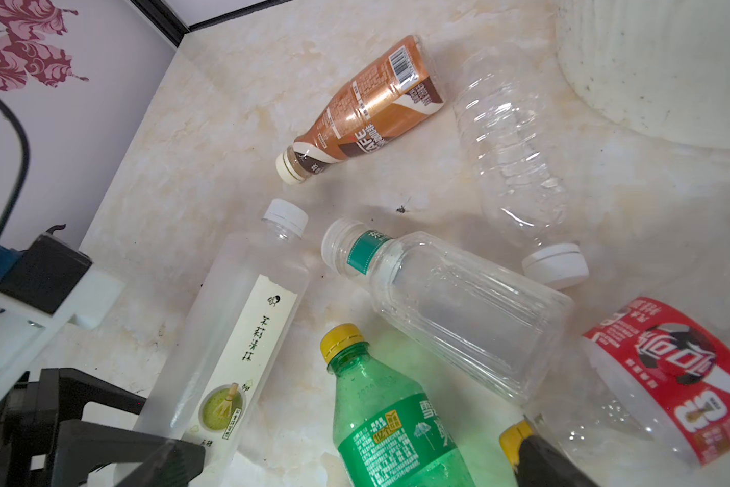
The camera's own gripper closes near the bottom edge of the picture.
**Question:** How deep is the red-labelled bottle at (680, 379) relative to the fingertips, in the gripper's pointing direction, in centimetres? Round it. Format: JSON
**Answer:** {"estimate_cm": 3}

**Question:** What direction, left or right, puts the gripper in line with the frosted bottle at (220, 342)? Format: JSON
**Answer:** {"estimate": "left"}

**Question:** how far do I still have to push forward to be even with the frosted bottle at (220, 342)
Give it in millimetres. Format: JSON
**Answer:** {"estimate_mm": 106}

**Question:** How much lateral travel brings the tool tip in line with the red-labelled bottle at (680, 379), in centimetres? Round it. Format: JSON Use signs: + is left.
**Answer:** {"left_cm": -13}

